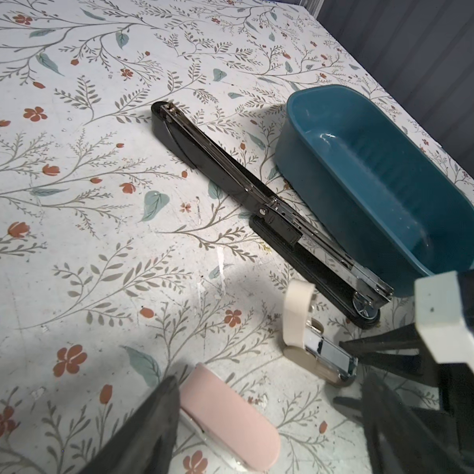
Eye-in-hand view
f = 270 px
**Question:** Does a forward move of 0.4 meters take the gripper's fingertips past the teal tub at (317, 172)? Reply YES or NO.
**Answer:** YES

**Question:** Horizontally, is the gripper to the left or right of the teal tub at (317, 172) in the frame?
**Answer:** left

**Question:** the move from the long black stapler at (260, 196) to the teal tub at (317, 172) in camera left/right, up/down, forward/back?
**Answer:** right 0.056 meters, up 0.025 meters, forward 0.015 meters

